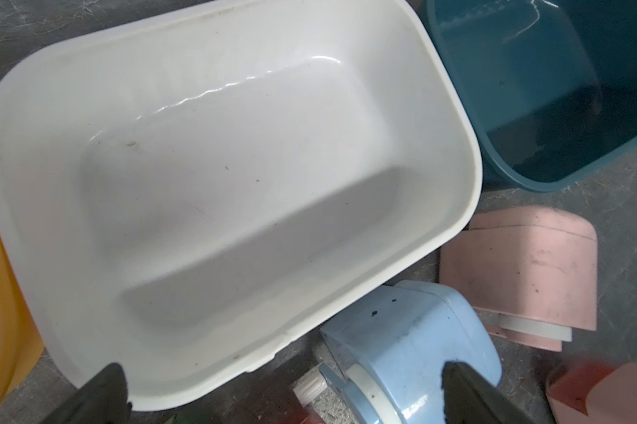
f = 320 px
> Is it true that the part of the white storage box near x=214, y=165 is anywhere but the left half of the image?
no
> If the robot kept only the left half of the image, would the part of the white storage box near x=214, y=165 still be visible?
yes
